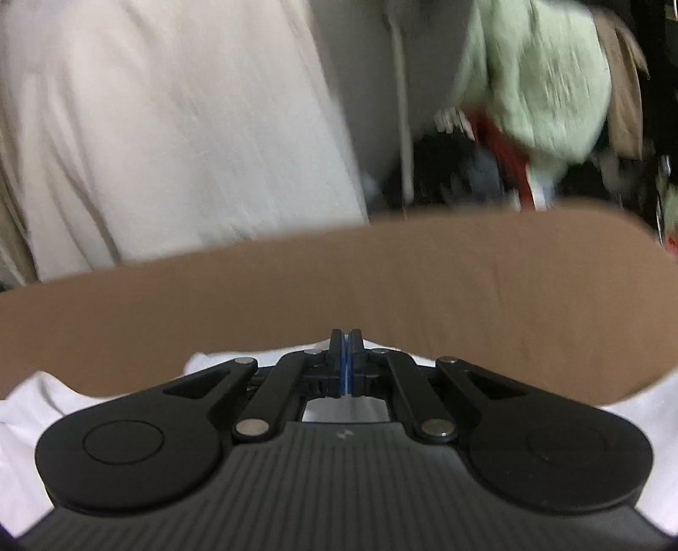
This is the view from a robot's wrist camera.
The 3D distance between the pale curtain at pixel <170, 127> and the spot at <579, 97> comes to 82.6 cm.
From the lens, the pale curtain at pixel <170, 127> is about 40.9 cm away.
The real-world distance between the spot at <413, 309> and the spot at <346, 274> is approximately 7.7 cm.
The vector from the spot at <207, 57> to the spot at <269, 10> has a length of 13.0 cm.
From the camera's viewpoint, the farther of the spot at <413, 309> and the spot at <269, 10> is the spot at <269, 10>.
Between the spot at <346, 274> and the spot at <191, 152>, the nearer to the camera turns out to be the spot at <346, 274>.
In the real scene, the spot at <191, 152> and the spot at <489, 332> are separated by 47.4 cm, point to point.
